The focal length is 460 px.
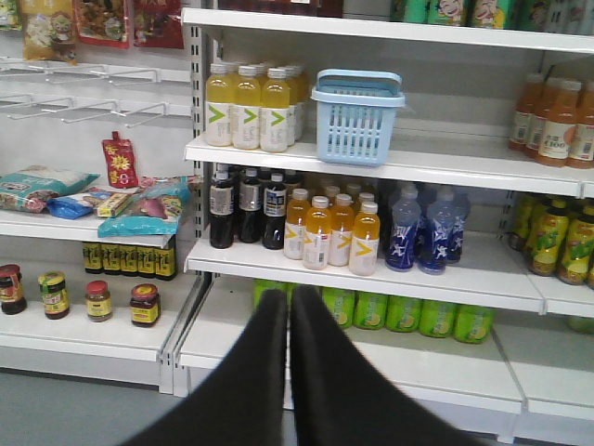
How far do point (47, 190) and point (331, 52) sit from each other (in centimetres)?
87.5

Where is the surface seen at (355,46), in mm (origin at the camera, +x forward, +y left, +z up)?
(1284, -197, 443)

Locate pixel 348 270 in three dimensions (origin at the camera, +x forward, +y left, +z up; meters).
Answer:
(1.168, -0.161, -0.167)

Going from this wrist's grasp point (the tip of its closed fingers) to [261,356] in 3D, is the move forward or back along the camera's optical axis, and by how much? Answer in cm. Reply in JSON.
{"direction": "back", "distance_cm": 3.8}

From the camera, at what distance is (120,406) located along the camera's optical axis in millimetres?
1233

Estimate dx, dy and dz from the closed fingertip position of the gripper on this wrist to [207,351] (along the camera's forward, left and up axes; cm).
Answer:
(111.4, 20.9, -36.2)

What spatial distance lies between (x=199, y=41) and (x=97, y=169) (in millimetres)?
533

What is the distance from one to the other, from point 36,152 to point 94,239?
508 millimetres

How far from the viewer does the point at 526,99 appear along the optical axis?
1.18 meters

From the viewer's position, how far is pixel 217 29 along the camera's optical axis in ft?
4.04

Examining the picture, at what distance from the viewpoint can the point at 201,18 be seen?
3.098 ft

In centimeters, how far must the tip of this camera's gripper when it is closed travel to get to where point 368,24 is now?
91.0

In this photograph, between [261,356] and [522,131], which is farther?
[522,131]

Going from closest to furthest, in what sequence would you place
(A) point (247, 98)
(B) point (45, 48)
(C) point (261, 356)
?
(C) point (261, 356) < (A) point (247, 98) < (B) point (45, 48)

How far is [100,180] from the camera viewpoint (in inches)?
58.82

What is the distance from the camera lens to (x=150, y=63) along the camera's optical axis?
1341 millimetres

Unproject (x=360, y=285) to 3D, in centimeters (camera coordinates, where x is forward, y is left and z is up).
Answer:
(114.7, -18.8, -20.1)

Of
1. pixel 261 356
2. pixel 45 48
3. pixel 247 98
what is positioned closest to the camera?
pixel 261 356

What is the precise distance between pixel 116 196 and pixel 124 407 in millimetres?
575

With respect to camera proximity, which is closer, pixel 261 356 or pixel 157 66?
pixel 261 356

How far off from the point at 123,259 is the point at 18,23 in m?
0.76

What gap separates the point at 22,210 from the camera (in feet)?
4.04

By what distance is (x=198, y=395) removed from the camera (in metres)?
0.07

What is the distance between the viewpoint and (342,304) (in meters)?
1.33

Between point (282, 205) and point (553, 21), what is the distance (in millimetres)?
848

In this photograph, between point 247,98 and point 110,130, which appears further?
point 110,130

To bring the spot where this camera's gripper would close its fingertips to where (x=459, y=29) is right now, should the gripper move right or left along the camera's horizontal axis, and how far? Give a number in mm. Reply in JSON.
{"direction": "right", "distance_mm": 344}
